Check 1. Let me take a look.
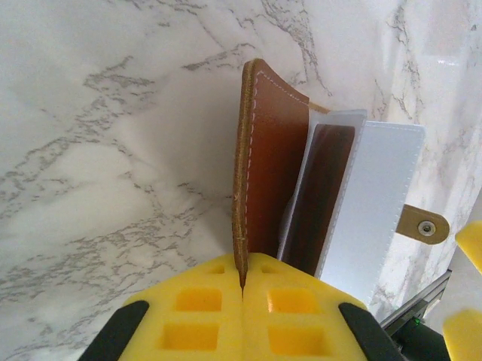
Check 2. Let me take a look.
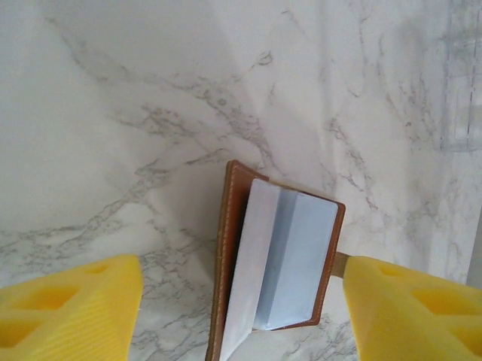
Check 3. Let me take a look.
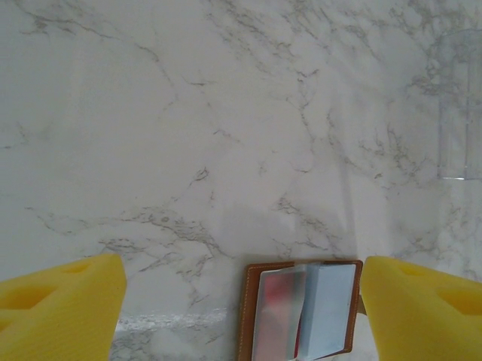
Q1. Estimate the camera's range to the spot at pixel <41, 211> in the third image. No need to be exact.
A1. Estimated at 7 inches.

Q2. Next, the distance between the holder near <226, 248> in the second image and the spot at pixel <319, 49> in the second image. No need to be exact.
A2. Roughly 7 inches in a straight line.

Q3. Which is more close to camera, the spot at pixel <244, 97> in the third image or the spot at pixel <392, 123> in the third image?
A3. Should be the spot at pixel <244, 97> in the third image.

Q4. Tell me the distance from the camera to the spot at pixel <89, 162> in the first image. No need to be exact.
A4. The depth is 3 inches.

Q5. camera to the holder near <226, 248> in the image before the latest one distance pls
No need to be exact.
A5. The depth is 5 inches.

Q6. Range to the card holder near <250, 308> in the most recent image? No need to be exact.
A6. 10 inches from the camera.

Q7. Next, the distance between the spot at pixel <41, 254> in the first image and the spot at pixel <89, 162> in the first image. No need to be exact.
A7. I get 1 inch.

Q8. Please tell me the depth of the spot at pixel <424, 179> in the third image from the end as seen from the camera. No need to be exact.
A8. Close to 11 inches.

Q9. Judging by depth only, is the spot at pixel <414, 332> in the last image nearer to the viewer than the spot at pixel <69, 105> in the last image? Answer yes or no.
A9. yes

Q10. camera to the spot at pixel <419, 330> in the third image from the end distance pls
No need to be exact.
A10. Looks like 16 inches.

